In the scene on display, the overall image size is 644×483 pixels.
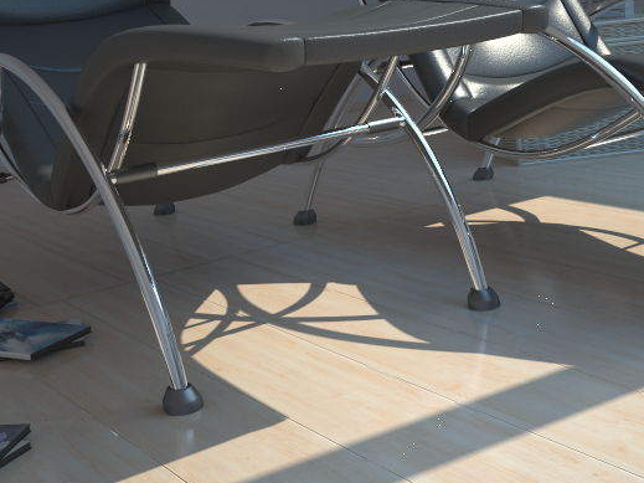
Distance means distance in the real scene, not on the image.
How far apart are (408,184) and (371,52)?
2166mm

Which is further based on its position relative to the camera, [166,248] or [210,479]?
[166,248]

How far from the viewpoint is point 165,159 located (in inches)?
103

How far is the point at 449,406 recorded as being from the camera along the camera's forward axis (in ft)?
6.54

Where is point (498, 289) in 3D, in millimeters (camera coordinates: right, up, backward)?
(426, -117, -2637)

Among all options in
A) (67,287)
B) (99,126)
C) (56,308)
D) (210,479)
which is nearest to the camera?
(210,479)

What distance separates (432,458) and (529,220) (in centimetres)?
159

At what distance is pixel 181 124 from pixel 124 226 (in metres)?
0.39

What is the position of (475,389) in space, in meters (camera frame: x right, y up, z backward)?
(0.29, -0.28, -2.06)

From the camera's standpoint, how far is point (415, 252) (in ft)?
10.0

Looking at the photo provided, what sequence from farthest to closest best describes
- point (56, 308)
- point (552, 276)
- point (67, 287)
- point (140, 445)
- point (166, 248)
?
point (166, 248), point (67, 287), point (56, 308), point (552, 276), point (140, 445)

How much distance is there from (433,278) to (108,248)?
119 centimetres

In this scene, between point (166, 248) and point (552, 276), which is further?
point (166, 248)

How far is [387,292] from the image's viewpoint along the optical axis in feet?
8.93

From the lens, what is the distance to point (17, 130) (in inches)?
111

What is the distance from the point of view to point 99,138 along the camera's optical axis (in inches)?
96.5

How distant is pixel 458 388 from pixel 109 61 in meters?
0.92

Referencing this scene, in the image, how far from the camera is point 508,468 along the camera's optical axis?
1.73m

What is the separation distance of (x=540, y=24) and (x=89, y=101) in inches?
36.7

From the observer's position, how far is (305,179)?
14.1 feet

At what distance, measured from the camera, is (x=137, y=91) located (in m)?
2.16

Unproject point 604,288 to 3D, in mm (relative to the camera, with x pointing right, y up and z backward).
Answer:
(666, -112, -2551)

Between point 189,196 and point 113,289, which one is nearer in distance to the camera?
point 189,196
